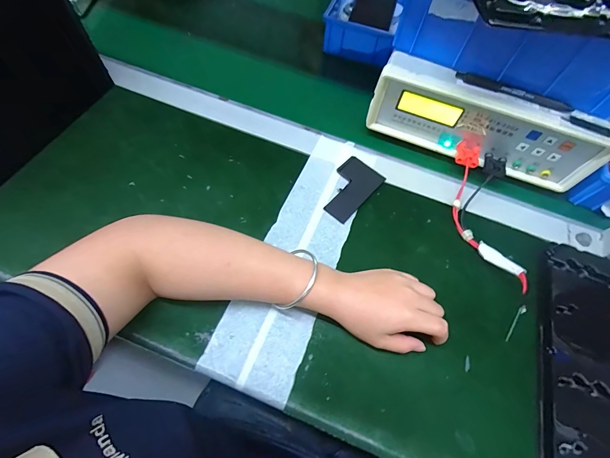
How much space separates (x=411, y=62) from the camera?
1.290ft

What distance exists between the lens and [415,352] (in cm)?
31.7

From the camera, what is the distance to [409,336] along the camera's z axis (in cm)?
30.8

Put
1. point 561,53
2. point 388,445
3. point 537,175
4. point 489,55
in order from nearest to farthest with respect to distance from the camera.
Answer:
point 388,445, point 561,53, point 489,55, point 537,175

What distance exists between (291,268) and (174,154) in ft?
0.819

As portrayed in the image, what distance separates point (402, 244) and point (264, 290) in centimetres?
18.7

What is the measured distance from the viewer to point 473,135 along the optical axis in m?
0.411

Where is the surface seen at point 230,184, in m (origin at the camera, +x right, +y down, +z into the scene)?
(-0.100, -0.059, 0.402)

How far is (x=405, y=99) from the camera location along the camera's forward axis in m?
0.406

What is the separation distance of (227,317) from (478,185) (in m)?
0.365

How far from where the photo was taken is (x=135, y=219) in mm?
307

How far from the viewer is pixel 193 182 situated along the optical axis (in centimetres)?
40.1

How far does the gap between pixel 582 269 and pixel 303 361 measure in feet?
1.184

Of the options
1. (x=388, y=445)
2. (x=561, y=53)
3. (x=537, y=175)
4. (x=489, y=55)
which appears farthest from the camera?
(x=537, y=175)

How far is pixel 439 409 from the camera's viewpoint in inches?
11.66

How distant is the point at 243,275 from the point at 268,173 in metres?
0.177

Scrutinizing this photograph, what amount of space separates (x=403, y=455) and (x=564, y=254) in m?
0.307

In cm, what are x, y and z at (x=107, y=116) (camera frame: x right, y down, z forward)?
(-29.0, -16.6, 44.4)

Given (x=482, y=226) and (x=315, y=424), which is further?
(x=482, y=226)

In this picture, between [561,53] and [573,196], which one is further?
[573,196]

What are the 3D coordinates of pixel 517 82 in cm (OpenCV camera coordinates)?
(26.1, -18.0, 37.2)

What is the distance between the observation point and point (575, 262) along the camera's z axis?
0.373m
